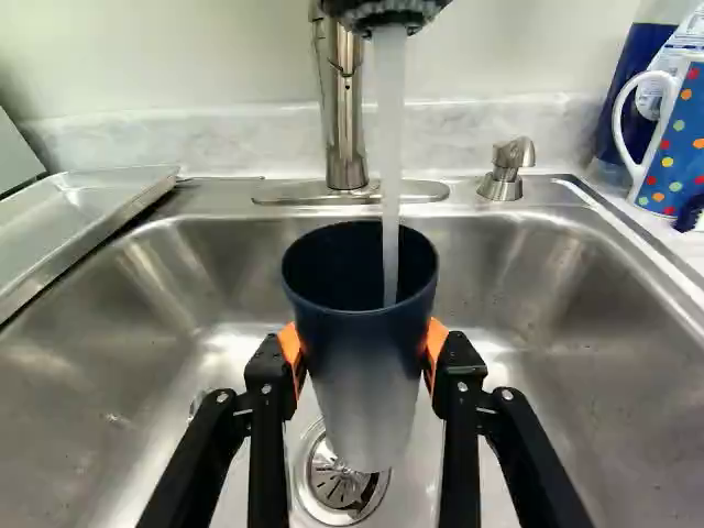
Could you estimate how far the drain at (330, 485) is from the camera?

295 millimeters

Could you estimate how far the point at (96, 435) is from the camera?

266 millimeters

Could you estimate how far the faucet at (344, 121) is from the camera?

264 millimeters

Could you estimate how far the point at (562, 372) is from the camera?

297 millimeters

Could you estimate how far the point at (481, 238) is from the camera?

317 millimeters

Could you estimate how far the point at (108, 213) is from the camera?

279 millimeters

